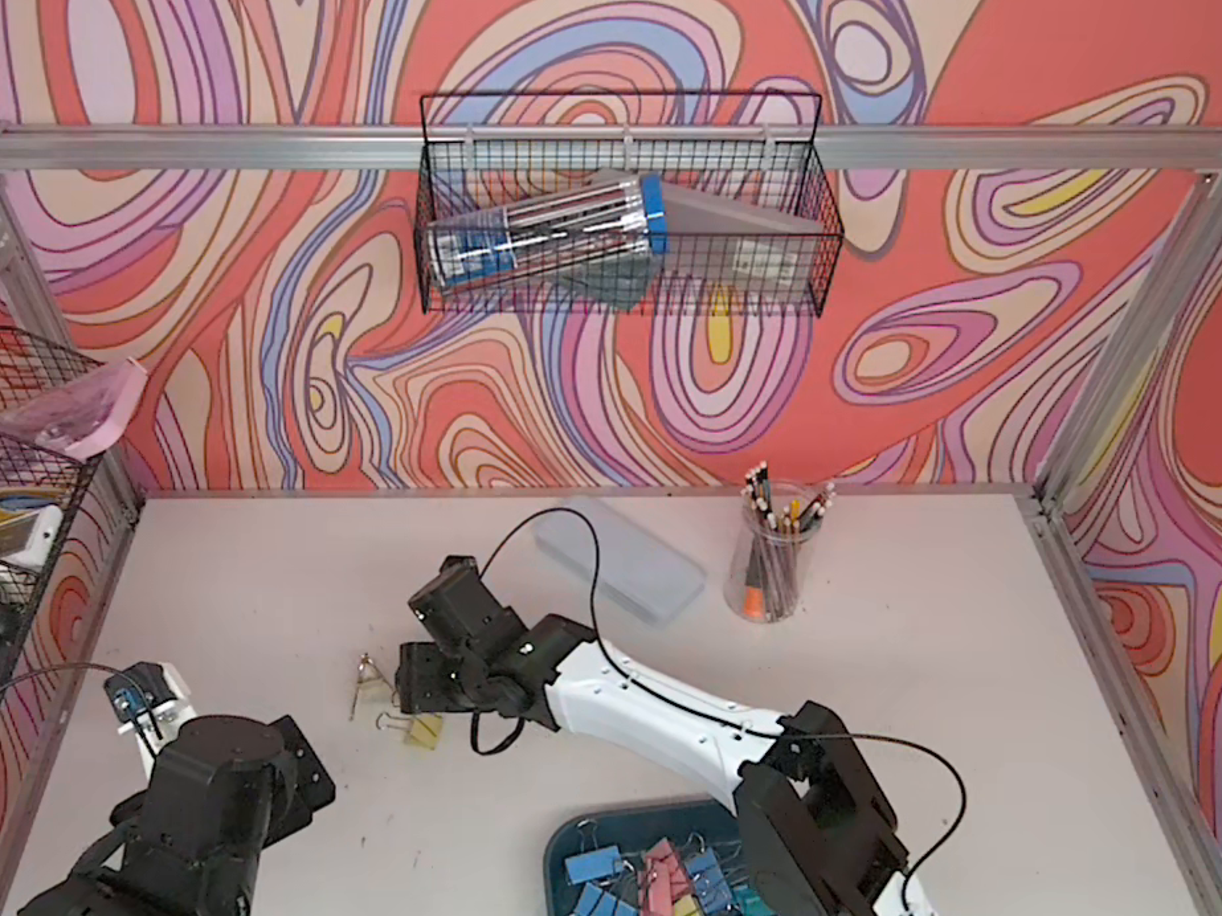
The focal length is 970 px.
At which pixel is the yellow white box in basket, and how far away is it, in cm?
(19, 523), 75.9 cm
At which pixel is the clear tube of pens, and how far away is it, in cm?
(628, 213), 79.8 cm
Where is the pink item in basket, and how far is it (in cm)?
(81, 412), 78.9 cm
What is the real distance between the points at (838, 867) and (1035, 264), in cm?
74.6
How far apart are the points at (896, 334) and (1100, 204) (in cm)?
22.6
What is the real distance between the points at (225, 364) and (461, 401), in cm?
27.4
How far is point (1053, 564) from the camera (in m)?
1.19
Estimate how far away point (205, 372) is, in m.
1.12
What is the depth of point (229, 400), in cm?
115.7
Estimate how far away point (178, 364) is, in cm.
111.7
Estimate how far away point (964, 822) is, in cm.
60.6
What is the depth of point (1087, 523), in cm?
120.9
